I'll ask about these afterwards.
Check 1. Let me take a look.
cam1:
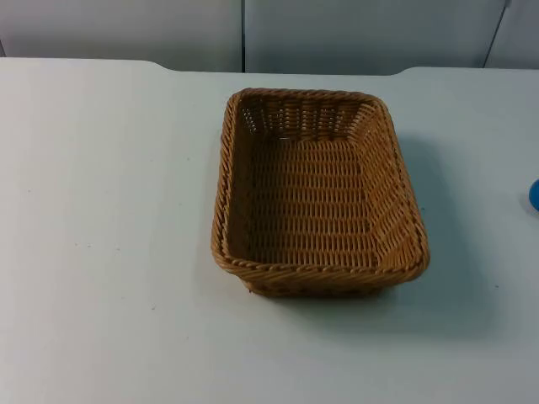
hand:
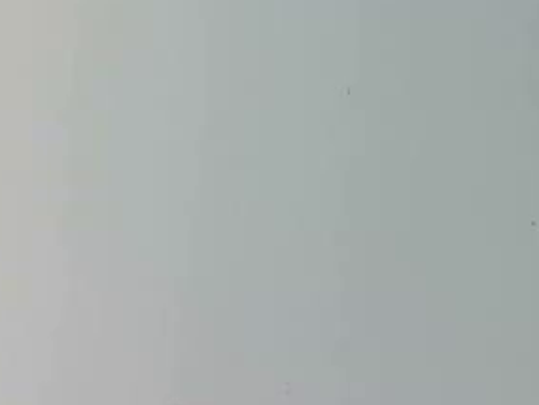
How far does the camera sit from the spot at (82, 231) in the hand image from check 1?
50.3 cm, roughly.

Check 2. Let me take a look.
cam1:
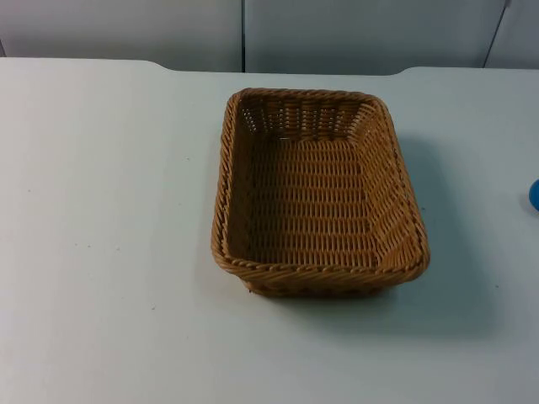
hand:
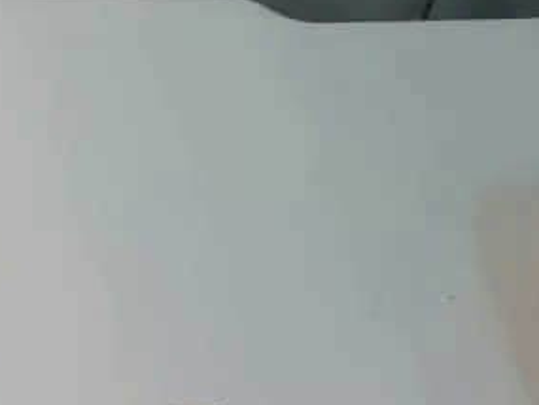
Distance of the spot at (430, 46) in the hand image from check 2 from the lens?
Around 74.8 cm.

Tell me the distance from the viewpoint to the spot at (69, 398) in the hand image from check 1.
I'd estimate 45.2 cm.

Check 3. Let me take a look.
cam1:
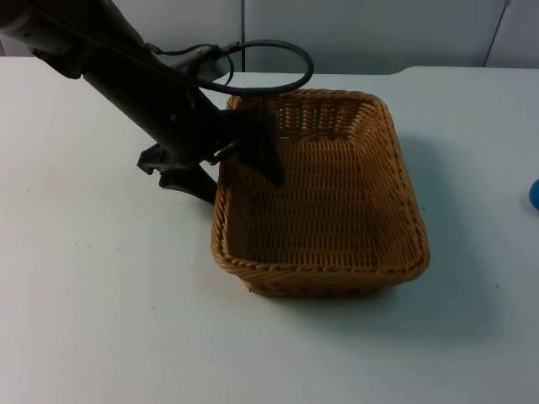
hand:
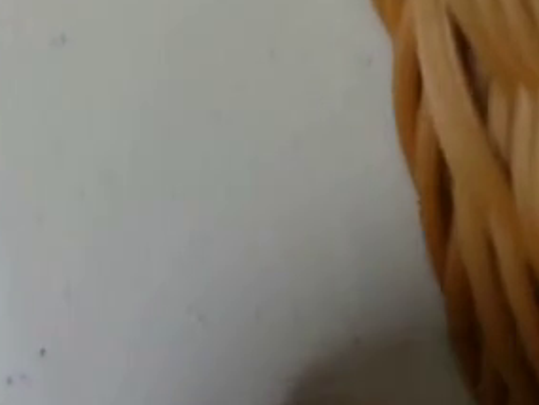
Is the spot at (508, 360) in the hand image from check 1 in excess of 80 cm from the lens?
no

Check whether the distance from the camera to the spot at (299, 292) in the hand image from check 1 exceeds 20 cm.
yes

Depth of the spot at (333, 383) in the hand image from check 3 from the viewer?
12.4 cm, roughly.

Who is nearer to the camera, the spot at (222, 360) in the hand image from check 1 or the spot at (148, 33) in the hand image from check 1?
That's the spot at (222, 360) in the hand image from check 1.

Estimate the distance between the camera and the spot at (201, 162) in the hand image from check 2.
Its depth is about 66.0 cm.

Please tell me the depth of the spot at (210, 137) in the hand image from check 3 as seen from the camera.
Maybe 12.1 cm.

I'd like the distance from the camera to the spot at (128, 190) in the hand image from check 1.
Depth: 51.8 cm.

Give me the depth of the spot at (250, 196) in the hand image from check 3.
I'd say 12.2 cm.

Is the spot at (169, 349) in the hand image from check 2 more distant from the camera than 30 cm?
yes

